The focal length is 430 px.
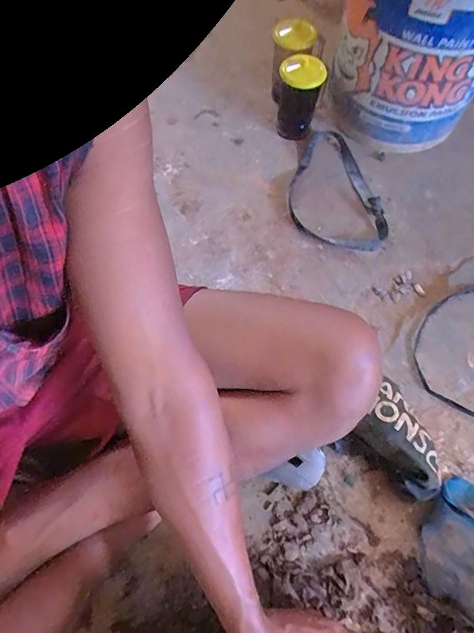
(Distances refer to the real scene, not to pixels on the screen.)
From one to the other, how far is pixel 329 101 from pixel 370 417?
2.181ft

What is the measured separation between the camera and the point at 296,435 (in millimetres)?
406

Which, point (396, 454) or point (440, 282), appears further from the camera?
point (440, 282)

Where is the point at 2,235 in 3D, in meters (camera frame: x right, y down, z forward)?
(-0.138, -0.048, 0.251)

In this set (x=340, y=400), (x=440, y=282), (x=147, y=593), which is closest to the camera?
(x=340, y=400)

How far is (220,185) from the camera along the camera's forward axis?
2.622 feet

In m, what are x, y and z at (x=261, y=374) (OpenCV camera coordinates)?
(0.024, 0.056, 0.410)

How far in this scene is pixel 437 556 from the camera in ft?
1.634

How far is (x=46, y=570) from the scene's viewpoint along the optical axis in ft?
1.383

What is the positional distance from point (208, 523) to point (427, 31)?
2.512 feet

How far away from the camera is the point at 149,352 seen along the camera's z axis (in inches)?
12.50

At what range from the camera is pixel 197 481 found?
1.174 ft

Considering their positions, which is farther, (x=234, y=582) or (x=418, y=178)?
(x=418, y=178)

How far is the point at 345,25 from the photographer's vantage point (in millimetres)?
762

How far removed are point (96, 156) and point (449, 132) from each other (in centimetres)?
93.7

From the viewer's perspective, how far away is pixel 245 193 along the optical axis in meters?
0.790

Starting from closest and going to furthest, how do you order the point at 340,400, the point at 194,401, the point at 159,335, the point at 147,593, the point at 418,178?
the point at 159,335
the point at 194,401
the point at 340,400
the point at 147,593
the point at 418,178

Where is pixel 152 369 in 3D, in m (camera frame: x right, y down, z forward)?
(-0.065, 0.041, 0.329)

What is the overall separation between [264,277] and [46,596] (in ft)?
1.669

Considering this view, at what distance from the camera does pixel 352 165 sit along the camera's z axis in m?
0.842

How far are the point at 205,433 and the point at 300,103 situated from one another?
0.705 meters

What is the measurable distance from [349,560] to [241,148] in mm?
726

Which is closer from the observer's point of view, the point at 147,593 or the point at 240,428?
the point at 240,428
